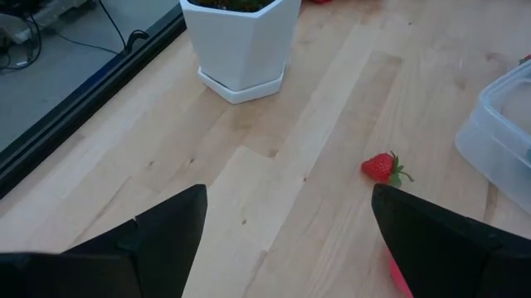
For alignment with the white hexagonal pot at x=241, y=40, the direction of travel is left.
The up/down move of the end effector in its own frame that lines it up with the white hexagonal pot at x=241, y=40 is 0.07 m up.
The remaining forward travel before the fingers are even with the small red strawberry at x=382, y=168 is 0.18 m.
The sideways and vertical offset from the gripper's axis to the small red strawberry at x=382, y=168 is 0.12 m to the right and 0.06 m down.
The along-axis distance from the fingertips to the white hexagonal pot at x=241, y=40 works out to 0.21 m.
